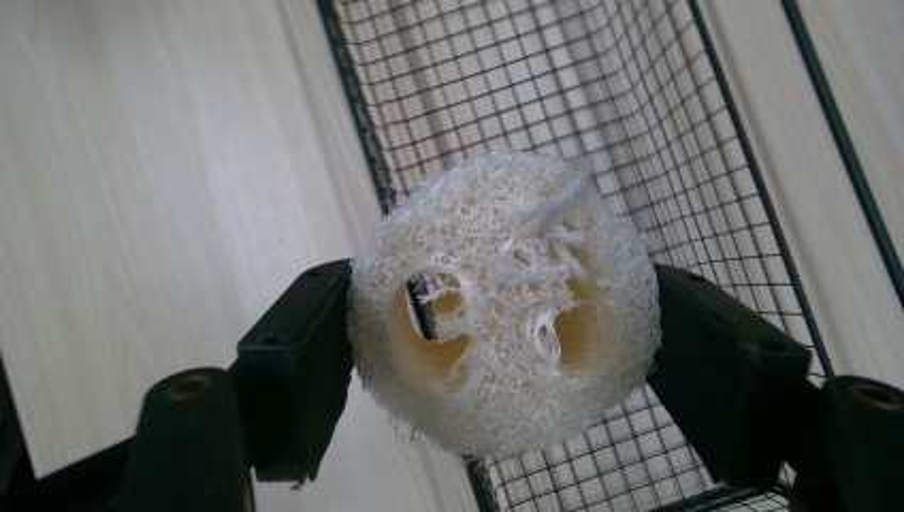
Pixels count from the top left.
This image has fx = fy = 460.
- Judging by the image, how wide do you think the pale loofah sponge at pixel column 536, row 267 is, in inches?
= 2.2
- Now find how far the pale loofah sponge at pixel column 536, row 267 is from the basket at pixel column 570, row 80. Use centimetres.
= 21.6
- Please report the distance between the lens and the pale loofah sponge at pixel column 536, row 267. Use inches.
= 3.2
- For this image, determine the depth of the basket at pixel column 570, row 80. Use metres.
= 0.264
